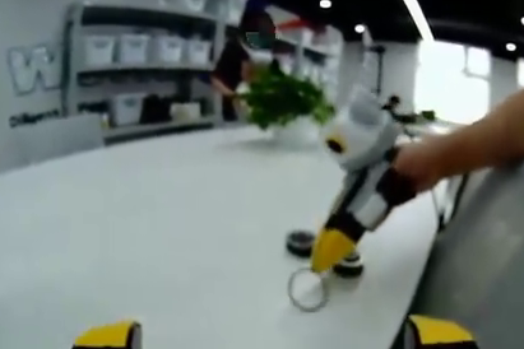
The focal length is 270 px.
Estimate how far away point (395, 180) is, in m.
0.265
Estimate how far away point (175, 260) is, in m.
0.321
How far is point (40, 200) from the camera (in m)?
0.465
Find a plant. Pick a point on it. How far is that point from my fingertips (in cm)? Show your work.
Where the fingertips would meet: at (274, 326), depth ≈ 11.6 cm
Plant: at (279, 98), depth ≈ 92.4 cm
Ahead = object depth − fingertip depth = 92.4 − 11.6 = 80.8 cm
Right of the fingertips ≈ 4.3 cm
Down from the fingertips ≈ -41.7 cm
Total distance = √(ahead² + right² + down²) = √(80.8² + 4.3² + (-41.7)²) = 91.0 cm
